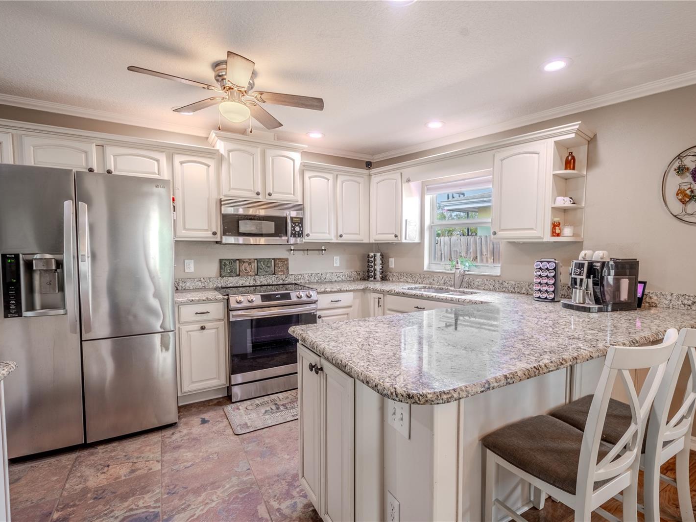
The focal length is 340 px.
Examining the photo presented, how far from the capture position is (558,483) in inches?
41.9

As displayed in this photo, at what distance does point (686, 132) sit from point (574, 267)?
110 centimetres

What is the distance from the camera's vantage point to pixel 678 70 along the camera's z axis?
6.83ft

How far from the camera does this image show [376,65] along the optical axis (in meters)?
2.14

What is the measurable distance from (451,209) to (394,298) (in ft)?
3.89

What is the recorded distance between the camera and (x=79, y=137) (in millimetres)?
2699

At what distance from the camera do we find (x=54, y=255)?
7.00 feet

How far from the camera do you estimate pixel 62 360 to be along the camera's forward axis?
222 centimetres

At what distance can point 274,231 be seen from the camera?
3446mm

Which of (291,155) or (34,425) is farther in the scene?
(291,155)

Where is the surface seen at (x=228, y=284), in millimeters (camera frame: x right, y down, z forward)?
(-1206, 237, 3525)

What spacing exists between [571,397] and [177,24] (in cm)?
265

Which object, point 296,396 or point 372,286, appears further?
point 372,286

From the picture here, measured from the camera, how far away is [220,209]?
3215 millimetres

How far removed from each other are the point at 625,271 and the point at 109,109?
403 cm

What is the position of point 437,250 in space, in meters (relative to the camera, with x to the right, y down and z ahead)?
(1.01, -0.11, 3.87)

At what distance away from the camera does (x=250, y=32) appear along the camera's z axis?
1828 millimetres

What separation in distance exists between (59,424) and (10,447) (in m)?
0.25

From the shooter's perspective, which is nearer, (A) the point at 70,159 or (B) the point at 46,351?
(B) the point at 46,351

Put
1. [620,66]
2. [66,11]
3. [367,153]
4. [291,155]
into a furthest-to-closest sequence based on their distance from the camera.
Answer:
[367,153]
[291,155]
[620,66]
[66,11]

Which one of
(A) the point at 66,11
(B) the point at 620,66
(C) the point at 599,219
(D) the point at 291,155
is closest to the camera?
(A) the point at 66,11

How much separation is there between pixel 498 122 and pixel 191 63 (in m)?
2.52

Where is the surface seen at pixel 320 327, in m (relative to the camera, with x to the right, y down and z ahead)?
(-0.13, 0.32, 1.66)
